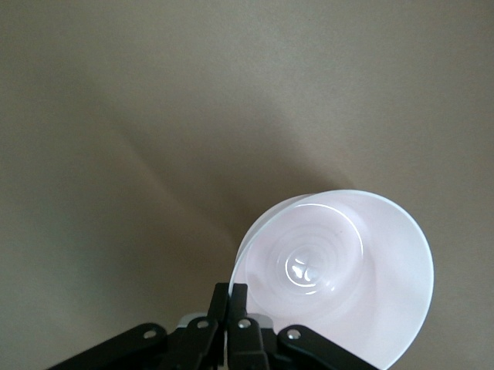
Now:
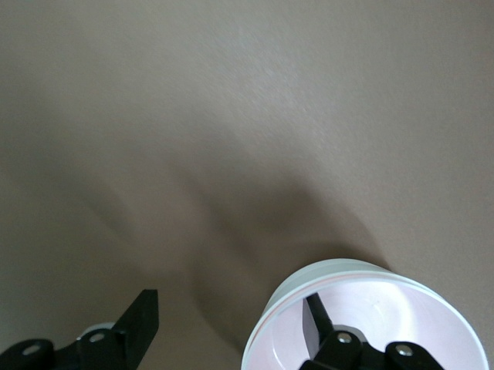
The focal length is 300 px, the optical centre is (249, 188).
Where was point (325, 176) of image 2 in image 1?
[345, 101]
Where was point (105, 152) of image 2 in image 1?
[178, 88]
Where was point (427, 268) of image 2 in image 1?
[424, 173]
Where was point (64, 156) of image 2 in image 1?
[147, 92]
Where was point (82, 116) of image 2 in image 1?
[162, 60]
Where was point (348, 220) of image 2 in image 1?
[363, 135]
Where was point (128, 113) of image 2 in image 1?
[196, 57]
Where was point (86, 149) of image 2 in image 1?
[164, 87]
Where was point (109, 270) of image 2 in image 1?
[181, 181]
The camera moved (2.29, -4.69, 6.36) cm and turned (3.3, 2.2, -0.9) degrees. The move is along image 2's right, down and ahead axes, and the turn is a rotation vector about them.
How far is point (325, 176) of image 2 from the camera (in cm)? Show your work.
Same point in image 1: (345, 101)
Lens distortion: small
Without the rotation = (345, 101) rotated by (-3.3, -2.2, 0.9) degrees = (332, 122)
Disparity in y = 122 − 176 = -54 px
Pixels from centre = 122 − 188 = -66 px
Depth = (focal length × move down − pixels from centre × move ahead) ÷ disparity = (300 × (-4.69) − (-66) × 6.36) ÷ (-54) = (-1407 − (-419.76)) ÷ (-54) = -987.24 ÷ (-54) = 18.3 cm
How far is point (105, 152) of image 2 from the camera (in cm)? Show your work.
Same point in image 1: (178, 88)
Lens distortion: small
Without the rotation = (178, 88) rotated by (-3.3, -2.2, 0.9) degrees = (169, 105)
Disparity in x = 169 − 105 = 64 px
Pixels from centre = 169 − 249 = -80 px
Depth = (focal length × move right − pixels from centre × move ahead) ÷ disparity = (300 × 2.29 − (-80) × 6.36) ÷ 64 = (687 − (-508.8)) ÷ 64 = 1195.8 ÷ 64 = 18.7 cm
